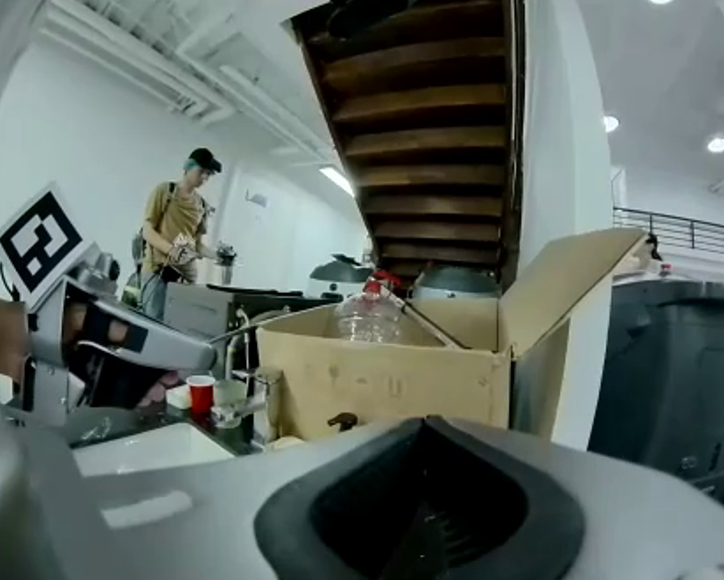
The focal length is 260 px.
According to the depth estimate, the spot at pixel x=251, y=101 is 1.91 meters from the camera.
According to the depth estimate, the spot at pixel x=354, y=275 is 1.68 meters from the camera.
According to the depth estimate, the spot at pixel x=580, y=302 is 0.27 meters from the camera.
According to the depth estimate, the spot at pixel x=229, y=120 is 2.39 meters from the camera.
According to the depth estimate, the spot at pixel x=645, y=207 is 3.52 meters from the camera.
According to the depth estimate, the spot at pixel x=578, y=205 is 0.47 meters from the camera.
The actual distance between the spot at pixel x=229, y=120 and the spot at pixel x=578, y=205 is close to 3.07 meters.
